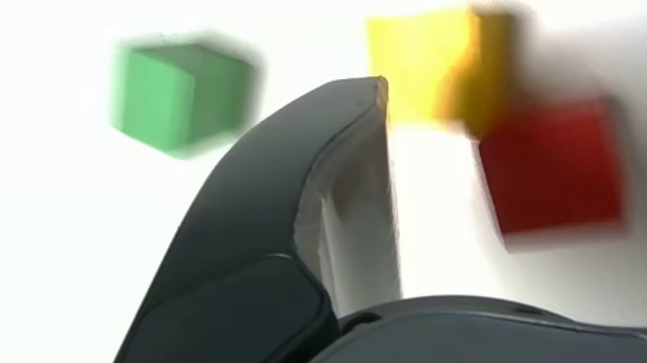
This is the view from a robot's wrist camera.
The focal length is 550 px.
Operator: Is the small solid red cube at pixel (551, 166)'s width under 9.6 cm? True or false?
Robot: True.
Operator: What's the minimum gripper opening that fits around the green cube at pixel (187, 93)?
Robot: 5.8 cm.
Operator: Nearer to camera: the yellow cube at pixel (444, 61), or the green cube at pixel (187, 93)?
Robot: The yellow cube.
